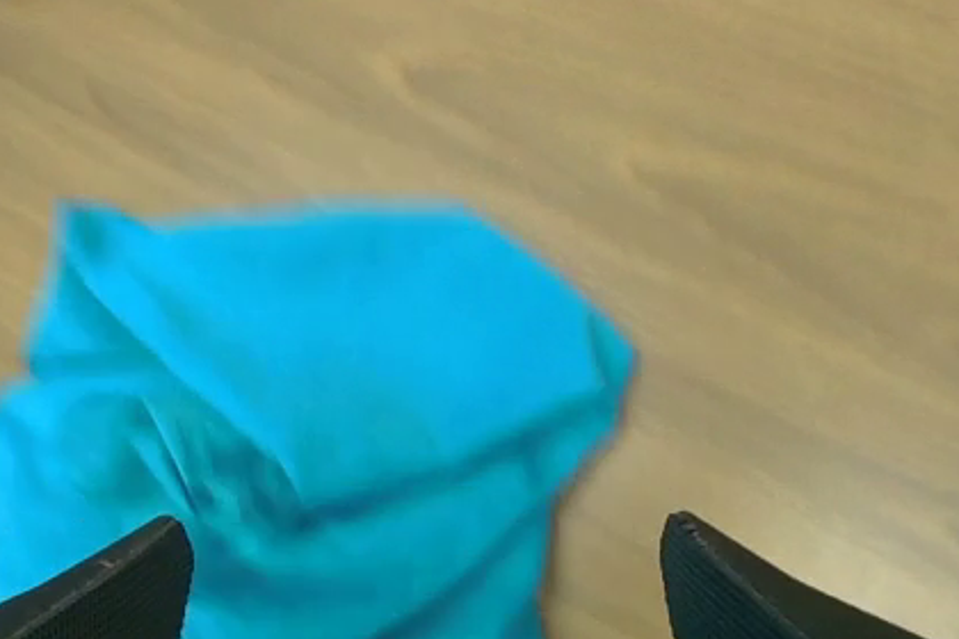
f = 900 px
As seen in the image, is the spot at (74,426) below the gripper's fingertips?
no
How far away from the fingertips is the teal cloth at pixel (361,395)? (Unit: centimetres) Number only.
15.9
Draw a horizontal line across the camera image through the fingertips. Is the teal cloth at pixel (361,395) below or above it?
above
